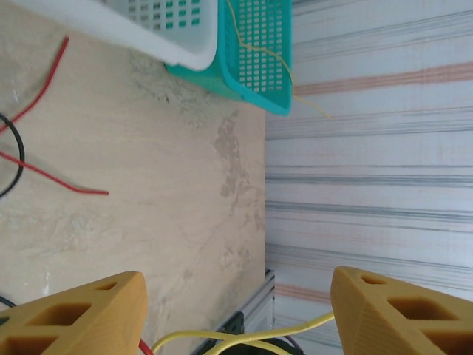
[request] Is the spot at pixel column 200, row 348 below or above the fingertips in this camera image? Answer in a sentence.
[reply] In the camera image, the spot at pixel column 200, row 348 is below the fingertips.
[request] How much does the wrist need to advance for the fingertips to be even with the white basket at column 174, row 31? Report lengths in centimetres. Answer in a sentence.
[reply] The remaining forward travel before the fingers are even with the white basket at column 174, row 31 is 24.7 cm.
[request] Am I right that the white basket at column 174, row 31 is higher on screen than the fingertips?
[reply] Yes.
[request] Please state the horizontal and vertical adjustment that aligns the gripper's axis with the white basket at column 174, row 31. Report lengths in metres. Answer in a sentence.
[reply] To center the white basket at column 174, row 31 on the tool axis, the gripper moves 0.061 m to the left and 0.076 m up.
